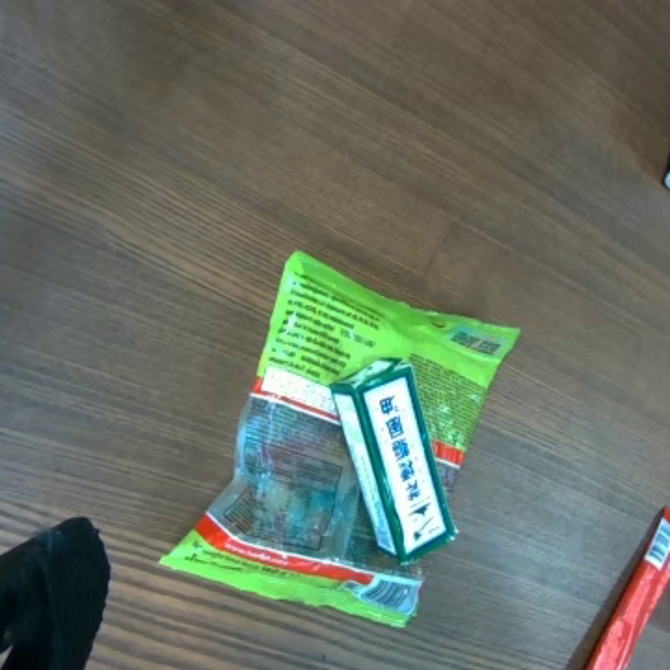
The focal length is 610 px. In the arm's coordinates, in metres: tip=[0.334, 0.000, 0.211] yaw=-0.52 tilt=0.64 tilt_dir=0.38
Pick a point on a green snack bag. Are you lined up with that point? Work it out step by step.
Green snack bag: pixel (281, 540)
Where the gripper would land if lowered straight down: (217, 416)
Gap right in the picture ≈ 0.025 m
Gap up in the picture ≈ -0.055 m
Picture right, in the arm's axes = (cos(yaw), sin(yaw)) = (cos(-0.52), sin(-0.52)) = (0.868, -0.497)
Picture up, in the arm's axes = (-sin(yaw), cos(yaw)) = (0.497, 0.868)
Move = gap right * picture right + gap up * picture up = 0.025 * (0.868, -0.497) + (-0.055) * (0.497, 0.868) = (-0.006, -0.060) m
Target = tip + move = (0.334, 0.000) + (-0.006, -0.060) = (0.328, -0.060) m
Distance to move = sqrt((-0.006)^2 + (-0.060)^2) = 0.060 m
Lined up (within 0.02 m)? 0.060 >= 0.02, so no
